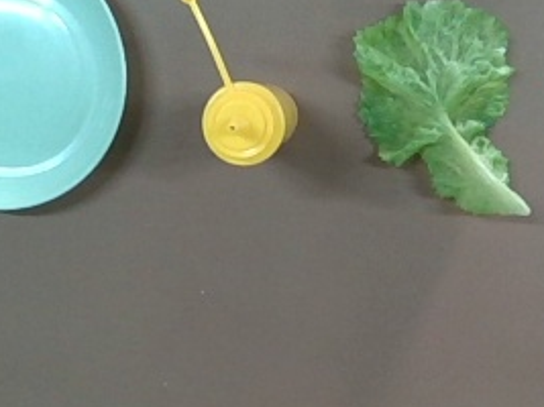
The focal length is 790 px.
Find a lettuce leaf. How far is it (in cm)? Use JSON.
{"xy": [432, 68], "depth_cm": 56.1}
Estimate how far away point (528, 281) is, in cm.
60.7
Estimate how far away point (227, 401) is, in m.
0.633
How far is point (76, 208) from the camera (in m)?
0.608
